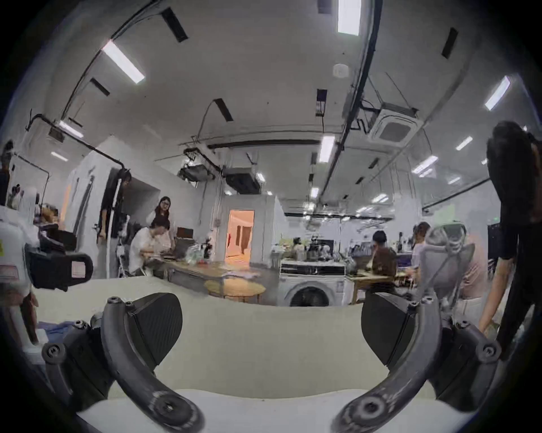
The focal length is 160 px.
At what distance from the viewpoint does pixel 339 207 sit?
7841mm

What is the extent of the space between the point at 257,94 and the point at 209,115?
6.512 feet

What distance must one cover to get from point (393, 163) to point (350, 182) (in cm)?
284.4

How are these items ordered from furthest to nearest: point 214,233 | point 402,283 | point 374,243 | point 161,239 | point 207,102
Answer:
point 214,233 → point 207,102 → point 374,243 → point 161,239 → point 402,283

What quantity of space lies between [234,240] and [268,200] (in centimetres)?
220.0

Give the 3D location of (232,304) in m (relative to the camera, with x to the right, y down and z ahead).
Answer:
(-0.261, 0.590, 0.962)

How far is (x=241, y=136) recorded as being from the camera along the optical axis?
5.276 metres

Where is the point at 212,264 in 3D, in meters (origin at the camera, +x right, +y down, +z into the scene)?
(-0.579, 0.476, 1.497)

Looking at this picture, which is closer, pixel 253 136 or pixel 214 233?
pixel 253 136

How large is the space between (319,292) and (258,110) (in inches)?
213.63

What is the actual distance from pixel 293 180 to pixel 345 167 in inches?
112.14

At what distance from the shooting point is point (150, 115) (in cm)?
416.0

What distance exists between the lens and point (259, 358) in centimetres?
42.0

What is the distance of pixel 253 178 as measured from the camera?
5.804 metres

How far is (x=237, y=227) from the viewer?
21.735ft

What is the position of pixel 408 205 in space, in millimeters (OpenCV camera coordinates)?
(5369, -425, 4775)

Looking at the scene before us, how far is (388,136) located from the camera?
2.506 metres

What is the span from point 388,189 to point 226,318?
25.498 feet

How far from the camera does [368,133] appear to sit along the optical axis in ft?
8.941

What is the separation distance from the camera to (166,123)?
4777 mm

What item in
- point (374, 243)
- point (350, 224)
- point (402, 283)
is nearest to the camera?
point (402, 283)

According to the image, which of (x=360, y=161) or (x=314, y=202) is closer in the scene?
(x=360, y=161)

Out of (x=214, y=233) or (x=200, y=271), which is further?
(x=214, y=233)
